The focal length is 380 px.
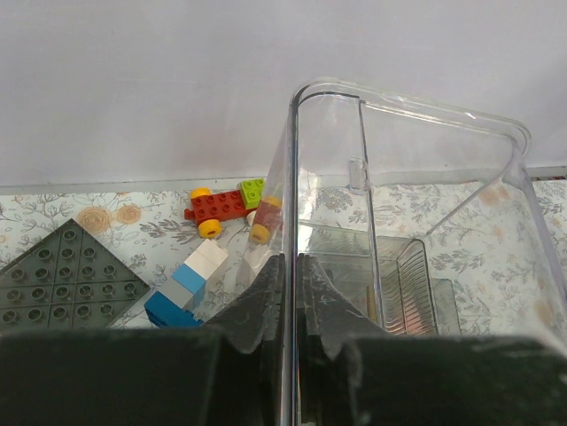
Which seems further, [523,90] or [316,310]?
[523,90]

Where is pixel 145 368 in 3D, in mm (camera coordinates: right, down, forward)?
(-11, 13, 32)

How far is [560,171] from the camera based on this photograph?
28.35 inches

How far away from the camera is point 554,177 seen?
70.9 cm

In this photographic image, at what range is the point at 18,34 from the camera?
12.35 inches

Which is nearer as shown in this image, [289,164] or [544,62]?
[289,164]

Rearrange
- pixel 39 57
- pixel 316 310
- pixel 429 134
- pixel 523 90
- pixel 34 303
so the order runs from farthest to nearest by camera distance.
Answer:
pixel 523 90 > pixel 34 303 > pixel 39 57 > pixel 429 134 > pixel 316 310

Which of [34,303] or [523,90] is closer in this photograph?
[34,303]

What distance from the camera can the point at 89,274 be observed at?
1.419 ft

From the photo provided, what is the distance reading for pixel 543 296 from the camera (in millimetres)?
222

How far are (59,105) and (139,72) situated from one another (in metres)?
0.090

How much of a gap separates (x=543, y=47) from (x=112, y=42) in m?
0.463

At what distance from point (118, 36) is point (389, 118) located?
24.9 cm

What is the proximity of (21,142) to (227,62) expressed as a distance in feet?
0.792

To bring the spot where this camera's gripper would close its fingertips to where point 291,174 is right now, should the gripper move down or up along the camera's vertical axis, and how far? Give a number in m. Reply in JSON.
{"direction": "up", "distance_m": 0.036}

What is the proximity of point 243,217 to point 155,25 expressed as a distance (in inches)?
10.02

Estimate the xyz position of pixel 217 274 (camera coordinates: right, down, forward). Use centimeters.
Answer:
(-7.3, 6.9, 43.1)

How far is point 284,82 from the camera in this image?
403 millimetres

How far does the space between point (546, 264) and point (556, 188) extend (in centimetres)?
59.0

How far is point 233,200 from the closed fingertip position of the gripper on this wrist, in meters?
0.359

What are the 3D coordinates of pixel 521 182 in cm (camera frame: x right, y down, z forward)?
(15.4, -2.0, 23.8)

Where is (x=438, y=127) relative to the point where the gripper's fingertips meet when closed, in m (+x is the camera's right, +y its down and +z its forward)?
(0.090, -0.072, 0.078)

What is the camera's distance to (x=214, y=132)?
0.456 m

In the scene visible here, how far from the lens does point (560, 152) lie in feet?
2.223

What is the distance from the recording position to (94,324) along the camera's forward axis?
1.361ft

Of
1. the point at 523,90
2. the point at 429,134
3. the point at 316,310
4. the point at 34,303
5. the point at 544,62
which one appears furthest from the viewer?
the point at 523,90

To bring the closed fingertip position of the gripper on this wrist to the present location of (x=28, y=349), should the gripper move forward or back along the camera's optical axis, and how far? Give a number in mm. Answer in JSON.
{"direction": "back", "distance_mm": 116}
